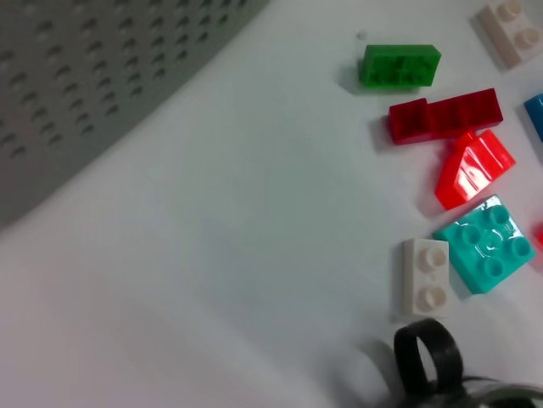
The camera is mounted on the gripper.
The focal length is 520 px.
Input: What distance is the white block at column 424, row 276 from the camera at?
Output: Its depth is about 21.3 cm.
Input: How far from the camera would you say the point at column 506, row 235 is?
Output: The point at column 506, row 235 sits about 22.3 cm away.
Input: The point at column 120, row 106 is how far from the camera?
Output: Around 17.3 cm.
Input: Has the point at column 440, row 109 got more than 50 cm of space between it and the camera?
Output: No.
Input: Is it the case that the point at column 390, row 60 is closer to the camera than the point at column 158, row 36?
Output: No.
Input: If you measured straight from the point at column 336, row 275 to the white block at column 424, row 276 with a ruler, what would you get?
Output: It's about 3.6 cm.
Input: In this picture, how far from the camera is the point at column 336, row 275?
Output: 21.5 cm from the camera.
